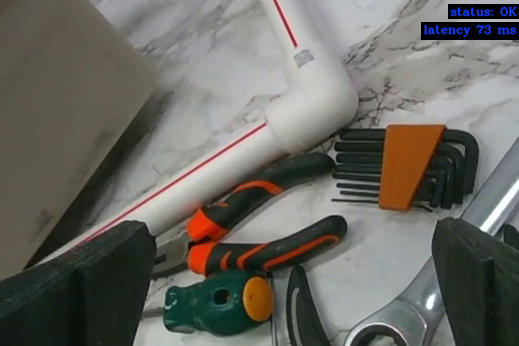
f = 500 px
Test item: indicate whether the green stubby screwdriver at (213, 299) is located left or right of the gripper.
Should be left.
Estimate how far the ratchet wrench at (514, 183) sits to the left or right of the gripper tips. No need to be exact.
My estimate is 10 centimeters right.
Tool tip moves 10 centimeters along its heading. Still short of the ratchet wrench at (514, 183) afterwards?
No
